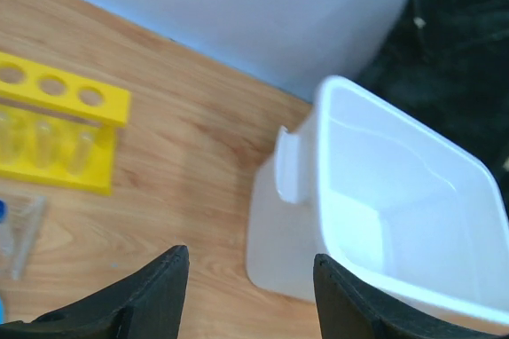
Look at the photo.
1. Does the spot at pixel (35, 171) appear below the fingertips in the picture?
No.
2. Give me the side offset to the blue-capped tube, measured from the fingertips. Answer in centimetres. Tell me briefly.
About 23.6 cm left, I think.
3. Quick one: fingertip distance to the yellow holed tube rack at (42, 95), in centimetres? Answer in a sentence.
I'd put it at 26.2 cm.
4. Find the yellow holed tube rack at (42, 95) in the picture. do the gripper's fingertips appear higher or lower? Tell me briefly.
The gripper's fingertips are lower in the picture.
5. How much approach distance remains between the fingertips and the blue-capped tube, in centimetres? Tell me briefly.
Roughly 11.3 cm.
